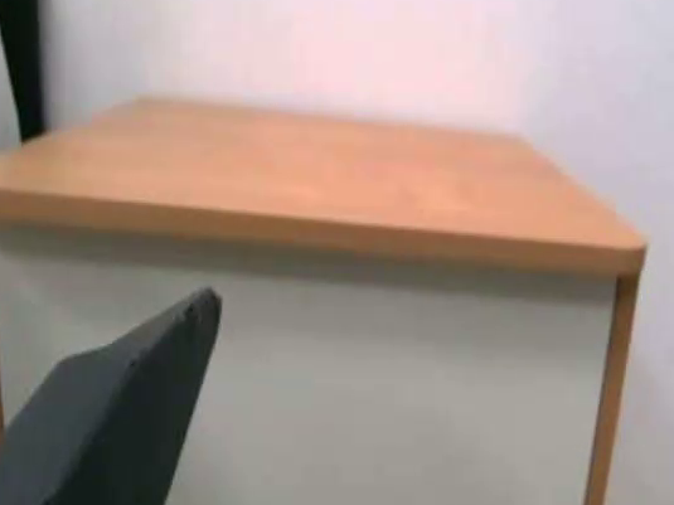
Measured in 3D, the distance from the spot at pixel 153,193 to the spot at pixel 374,363 is 14.4 cm.
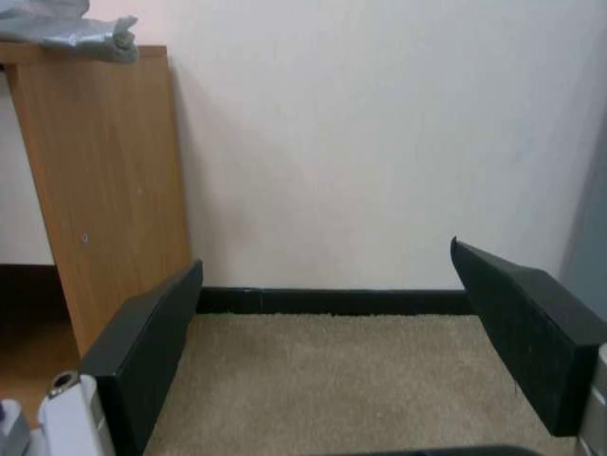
Measured in 3D, the distance from the spot at pixel 527,429 to the spot at pixel 121,282 is 69.6 cm.
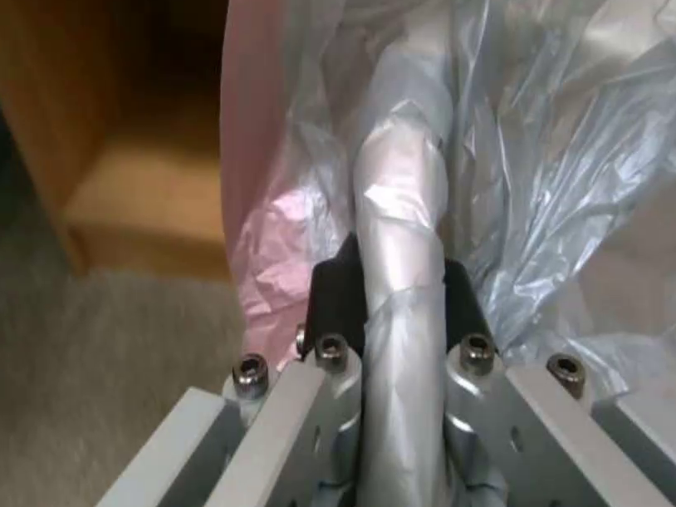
Measured in 3D, the distance from the spot at pixel 206,479 to the spot at pixel 97,344 is 39.8 cm.
